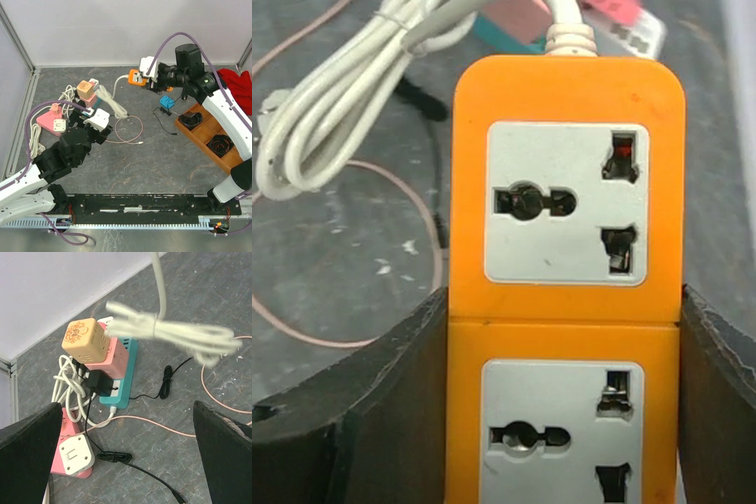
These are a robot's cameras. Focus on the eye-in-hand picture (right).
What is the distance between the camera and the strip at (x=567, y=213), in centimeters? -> 13 centimeters
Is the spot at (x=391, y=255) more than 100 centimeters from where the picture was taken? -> no
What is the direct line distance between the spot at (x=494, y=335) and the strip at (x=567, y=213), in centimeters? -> 3 centimeters
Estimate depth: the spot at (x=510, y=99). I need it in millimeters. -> 125 millimeters
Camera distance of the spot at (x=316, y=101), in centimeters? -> 28 centimeters
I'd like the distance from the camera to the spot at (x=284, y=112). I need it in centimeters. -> 29 centimeters
